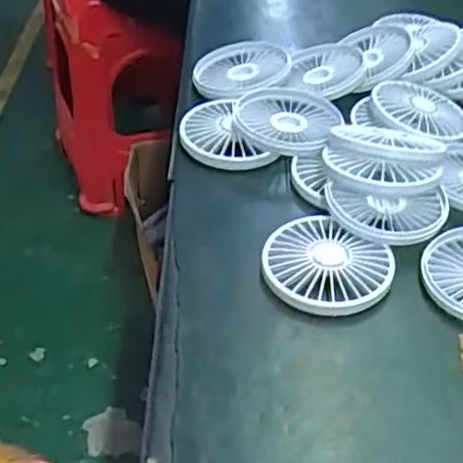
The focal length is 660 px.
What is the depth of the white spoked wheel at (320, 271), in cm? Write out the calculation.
Edge pixels: (260, 265), (395, 265)
Real span ≈ 9.1 cm
Span in pixels = 395 - 260 = 135 px
Distance = focal length · real span / span in pixels = 660 · 9.1 / 135 = 44.5 cm
